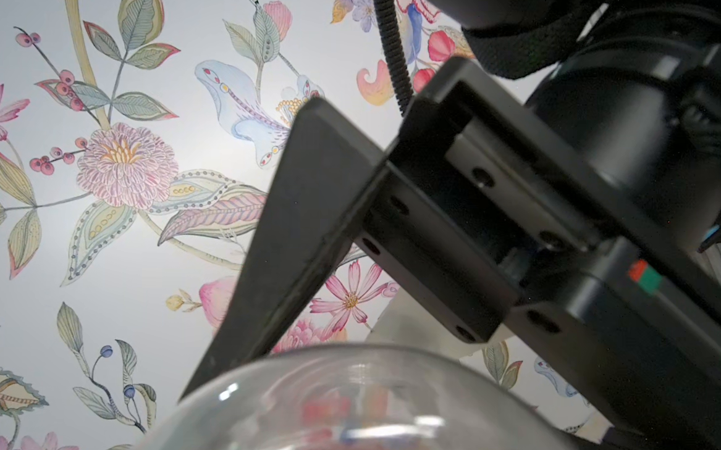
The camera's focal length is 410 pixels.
Input: Depth of point <165, 147> from the viewer? Use a full sentence.
Output: Measured from the camera, point <165, 147> is 0.494 meters away.
Input: How distant is point <125, 437> from point <8, 4>? Use a full sentence.
Output: The vector from point <8, 4> to point <125, 437> has a length of 0.458 meters.
Input: Depth estimate for point <539, 0>, please. Use a full sentence.
Output: Along the camera's viewing axis, point <539, 0> is 0.117 meters out.
Input: Estimate depth: point <125, 437>. Use a full sentence.
Output: From the lens, point <125, 437> is about 0.432 meters away.
